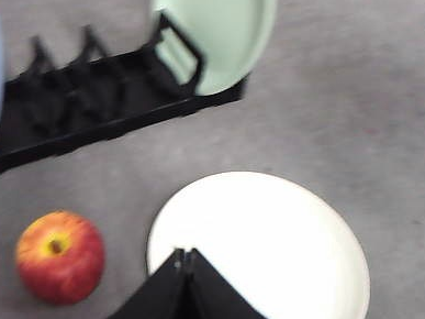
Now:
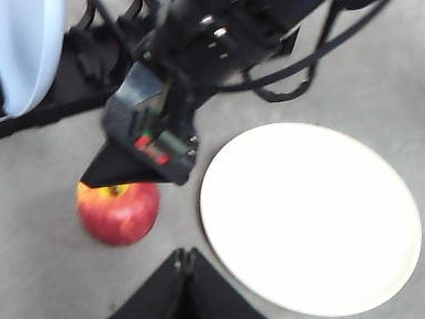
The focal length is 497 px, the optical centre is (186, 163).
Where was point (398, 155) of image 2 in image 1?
[346, 200]
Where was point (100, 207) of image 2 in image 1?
[40, 267]
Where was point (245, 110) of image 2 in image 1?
[195, 157]
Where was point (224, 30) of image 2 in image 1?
moved
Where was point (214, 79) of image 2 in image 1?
moved
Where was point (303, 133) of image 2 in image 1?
[253, 180]
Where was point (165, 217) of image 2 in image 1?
[112, 271]
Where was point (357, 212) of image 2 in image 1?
[306, 261]
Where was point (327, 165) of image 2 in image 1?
[277, 212]
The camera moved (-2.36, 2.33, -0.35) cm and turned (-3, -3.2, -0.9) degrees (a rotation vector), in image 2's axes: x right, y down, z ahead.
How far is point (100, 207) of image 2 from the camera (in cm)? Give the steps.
Match in image 1: (40, 267)
Lens distortion: small
Without the rotation = (40, 267) rotated by (3, 3.2, 0.9) degrees = (70, 237)
Shift in x = 70 - 100 = -30 px
Pixels from centre = 70 - 186 = -116 px
Depth = (focal length * move right - pixels from centre * move ahead) / shift = (497 * (-2.36) - (-116) * (-0.35)) / (-30) = (-1172.92 - 40.6) / (-30) = -1213.52 / (-30) = 40.5 cm
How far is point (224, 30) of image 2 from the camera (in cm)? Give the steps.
Match in image 1: it moved, so can't triangulate
Estimated depth: about 26.3 cm
